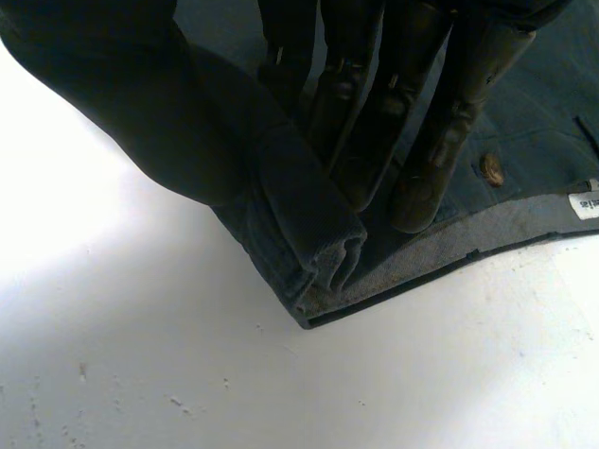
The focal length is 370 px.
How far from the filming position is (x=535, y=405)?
16.9cm

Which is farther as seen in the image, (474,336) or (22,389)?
(474,336)

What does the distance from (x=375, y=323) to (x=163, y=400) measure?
8.7cm

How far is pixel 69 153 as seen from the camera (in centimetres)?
14.6

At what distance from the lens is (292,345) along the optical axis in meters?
0.145

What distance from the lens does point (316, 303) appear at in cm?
15.1

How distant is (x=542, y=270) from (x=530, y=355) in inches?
1.97

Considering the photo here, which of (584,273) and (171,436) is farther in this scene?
(584,273)

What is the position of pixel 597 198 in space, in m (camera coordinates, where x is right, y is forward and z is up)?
(0.180, 0.225, 0.016)

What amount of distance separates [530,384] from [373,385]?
0.081 metres

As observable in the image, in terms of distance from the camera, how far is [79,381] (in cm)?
12.2

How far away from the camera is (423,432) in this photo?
14.8 cm

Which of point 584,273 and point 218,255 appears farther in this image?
point 584,273

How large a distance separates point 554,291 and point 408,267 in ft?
0.296

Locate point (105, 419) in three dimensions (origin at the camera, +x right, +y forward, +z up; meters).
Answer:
(-0.063, 0.120, -0.063)

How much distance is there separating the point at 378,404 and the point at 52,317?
12.4 cm

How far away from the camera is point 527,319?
0.610 ft

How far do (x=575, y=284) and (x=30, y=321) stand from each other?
0.843ft

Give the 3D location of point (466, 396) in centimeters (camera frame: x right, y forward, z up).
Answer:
(7.1, 16.0, -7.4)

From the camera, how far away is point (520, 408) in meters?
0.166

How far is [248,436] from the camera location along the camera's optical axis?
129 millimetres
